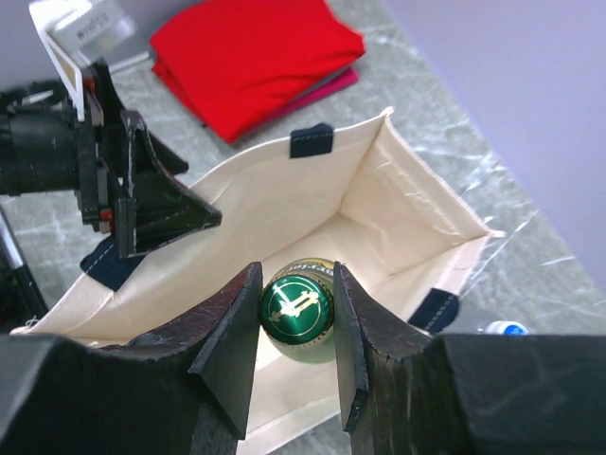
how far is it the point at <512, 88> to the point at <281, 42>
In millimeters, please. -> 361 mm
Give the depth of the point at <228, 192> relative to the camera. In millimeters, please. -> 320 mm
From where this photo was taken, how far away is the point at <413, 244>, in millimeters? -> 419 mm
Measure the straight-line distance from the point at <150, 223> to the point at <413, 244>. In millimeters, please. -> 277 mm
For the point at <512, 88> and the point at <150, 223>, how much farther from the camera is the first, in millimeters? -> 288 mm
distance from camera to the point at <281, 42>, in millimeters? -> 580 mm
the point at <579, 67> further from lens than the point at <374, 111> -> no
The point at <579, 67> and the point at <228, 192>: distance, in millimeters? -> 475 mm
